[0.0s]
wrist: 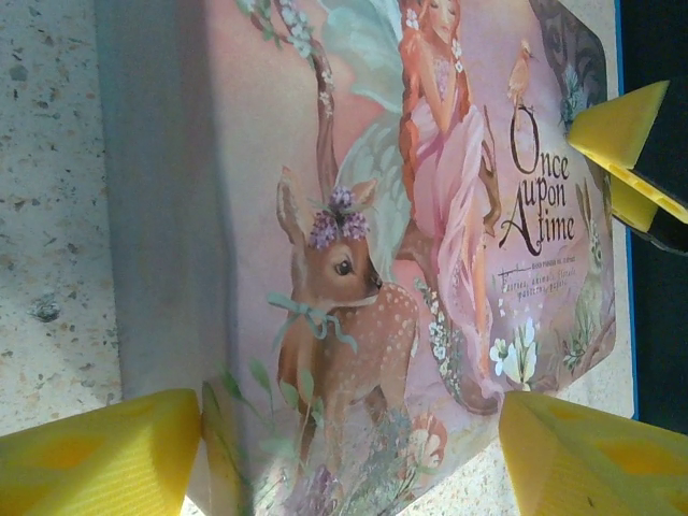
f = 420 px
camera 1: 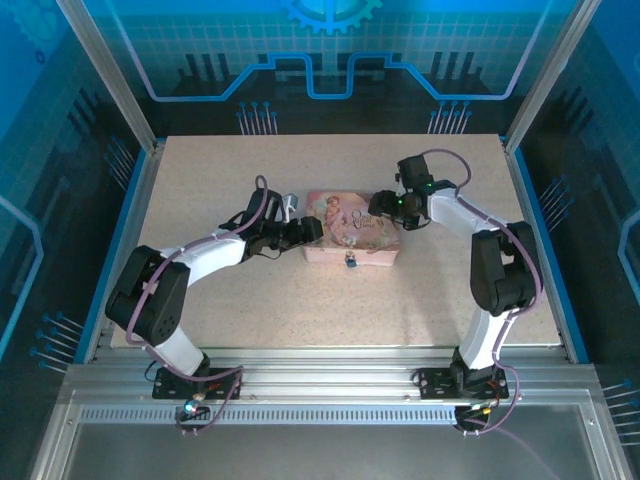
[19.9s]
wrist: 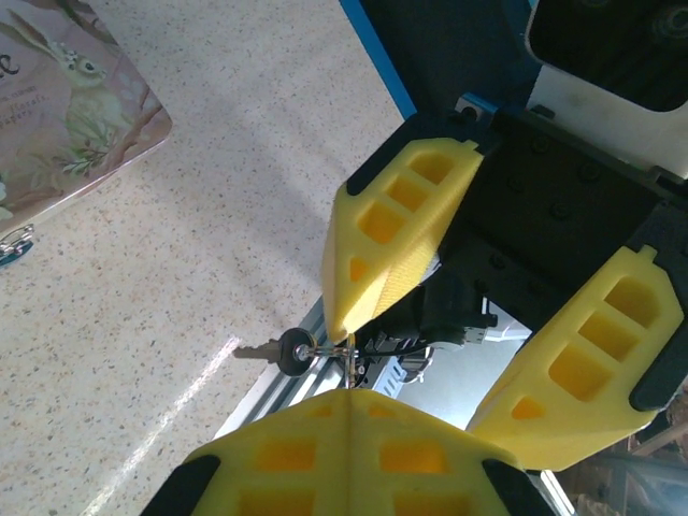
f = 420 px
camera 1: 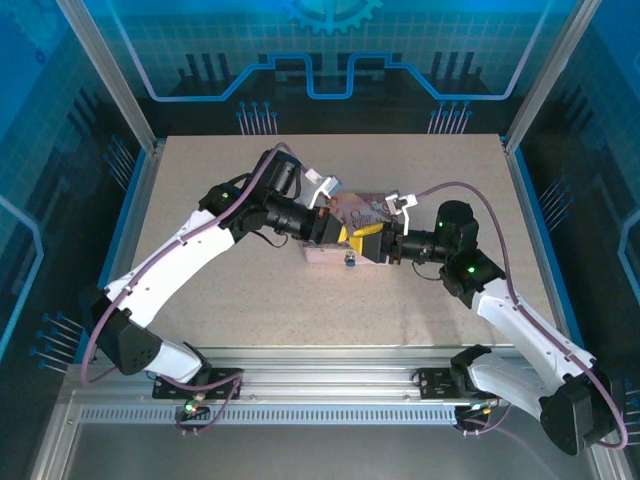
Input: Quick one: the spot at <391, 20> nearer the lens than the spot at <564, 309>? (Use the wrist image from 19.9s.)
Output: No.
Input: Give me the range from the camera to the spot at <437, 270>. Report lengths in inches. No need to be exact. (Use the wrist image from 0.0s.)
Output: 5
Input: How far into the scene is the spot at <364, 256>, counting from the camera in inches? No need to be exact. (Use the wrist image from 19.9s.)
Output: 4
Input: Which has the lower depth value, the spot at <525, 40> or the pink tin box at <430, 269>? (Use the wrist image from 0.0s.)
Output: pink tin box at <430, 269>
